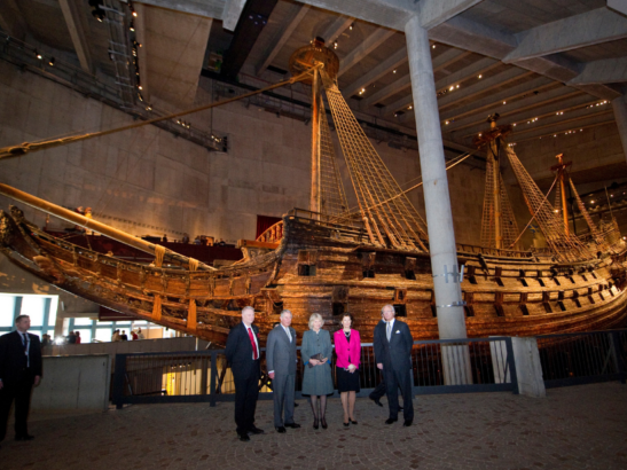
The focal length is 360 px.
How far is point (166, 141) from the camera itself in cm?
1423

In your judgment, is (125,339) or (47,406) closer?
(47,406)

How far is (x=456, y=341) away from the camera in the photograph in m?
4.65

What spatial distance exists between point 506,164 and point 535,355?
2524cm

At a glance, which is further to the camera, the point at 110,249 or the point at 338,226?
the point at 110,249

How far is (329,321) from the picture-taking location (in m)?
6.46

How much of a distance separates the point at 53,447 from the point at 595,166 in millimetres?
26491

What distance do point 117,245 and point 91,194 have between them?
8.73 ft

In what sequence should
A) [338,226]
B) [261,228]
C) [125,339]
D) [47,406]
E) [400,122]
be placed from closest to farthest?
[47,406], [338,226], [125,339], [261,228], [400,122]

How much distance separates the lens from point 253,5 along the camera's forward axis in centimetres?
1193

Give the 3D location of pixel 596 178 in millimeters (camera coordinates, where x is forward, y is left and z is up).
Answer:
(23279, -17869, 3587)

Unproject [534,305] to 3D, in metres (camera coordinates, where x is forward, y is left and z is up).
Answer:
(9.46, -5.69, -1.82)

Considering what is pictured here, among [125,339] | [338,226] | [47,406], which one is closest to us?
[47,406]

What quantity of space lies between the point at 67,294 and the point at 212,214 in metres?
6.20

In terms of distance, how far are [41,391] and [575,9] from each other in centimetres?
1166

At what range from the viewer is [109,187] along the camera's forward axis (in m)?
12.4

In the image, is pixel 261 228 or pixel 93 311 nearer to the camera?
pixel 93 311

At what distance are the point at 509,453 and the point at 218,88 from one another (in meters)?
16.8

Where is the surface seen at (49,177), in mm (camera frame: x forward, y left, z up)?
(10988, 8085, 1775)

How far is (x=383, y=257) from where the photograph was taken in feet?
24.8

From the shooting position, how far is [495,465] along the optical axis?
243 cm

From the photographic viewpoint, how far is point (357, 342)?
3.64 m

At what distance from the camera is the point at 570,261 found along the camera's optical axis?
1147cm
